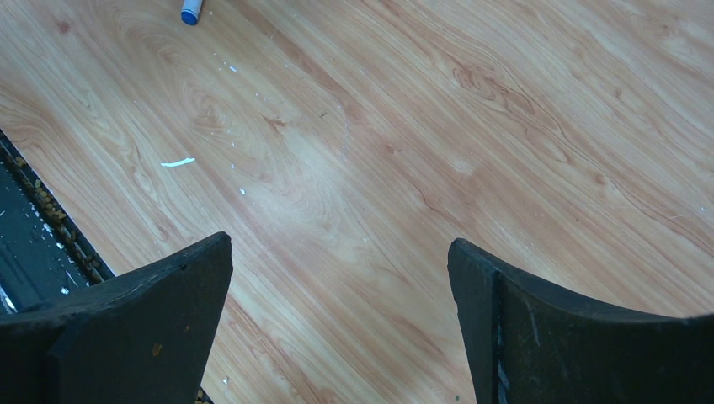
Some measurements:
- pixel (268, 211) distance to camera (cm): 32.7
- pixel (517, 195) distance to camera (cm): 31.3
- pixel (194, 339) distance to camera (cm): 11.3
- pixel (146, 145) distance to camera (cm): 34.9
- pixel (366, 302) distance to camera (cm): 30.6
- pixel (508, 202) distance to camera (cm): 31.2
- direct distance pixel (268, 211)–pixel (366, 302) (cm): 11.9
